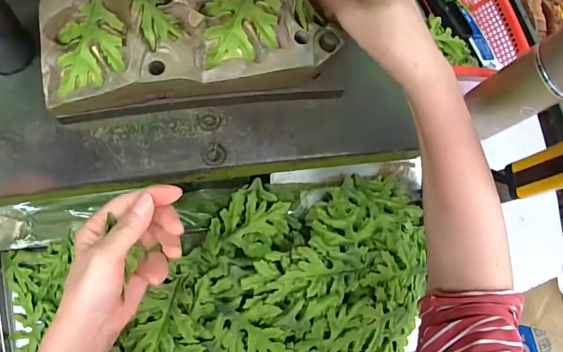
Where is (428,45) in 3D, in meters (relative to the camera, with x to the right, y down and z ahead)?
(0.109, -0.091, 0.266)

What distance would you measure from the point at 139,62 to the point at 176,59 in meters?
0.028

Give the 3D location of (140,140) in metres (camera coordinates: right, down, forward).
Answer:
(-0.121, -0.032, 0.336)

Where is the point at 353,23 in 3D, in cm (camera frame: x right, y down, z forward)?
(5.8, -11.1, 28.3)

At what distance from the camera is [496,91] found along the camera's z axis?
1.456 feet

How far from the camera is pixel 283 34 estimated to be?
1.049 ft

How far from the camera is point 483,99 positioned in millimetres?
472

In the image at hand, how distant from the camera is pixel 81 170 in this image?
320mm

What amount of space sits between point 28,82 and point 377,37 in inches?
12.11

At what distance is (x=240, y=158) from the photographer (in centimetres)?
35.4

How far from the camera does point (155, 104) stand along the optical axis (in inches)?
12.96

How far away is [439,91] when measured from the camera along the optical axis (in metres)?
0.267

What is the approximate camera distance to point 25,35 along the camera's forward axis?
0.315 metres

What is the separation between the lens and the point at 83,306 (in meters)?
0.256
